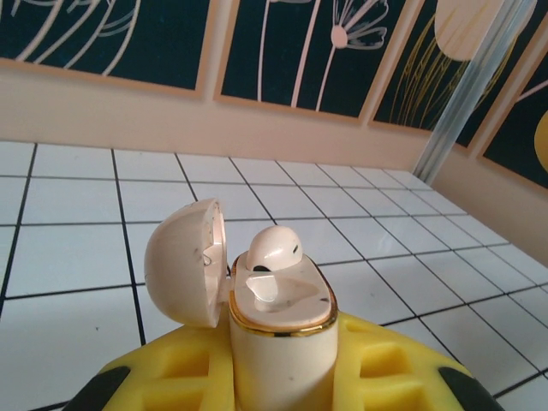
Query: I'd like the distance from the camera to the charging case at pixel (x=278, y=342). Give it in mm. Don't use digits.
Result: Fifty-nine millimetres.
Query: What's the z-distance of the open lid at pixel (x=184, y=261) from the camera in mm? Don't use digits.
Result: Sixty-two millimetres.
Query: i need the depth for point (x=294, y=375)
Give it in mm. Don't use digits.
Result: Sixty millimetres.
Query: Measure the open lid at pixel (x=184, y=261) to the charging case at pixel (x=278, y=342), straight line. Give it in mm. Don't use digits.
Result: Twenty-two millimetres.
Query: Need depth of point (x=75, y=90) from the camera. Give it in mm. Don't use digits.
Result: Four hundred seventy-two millimetres.
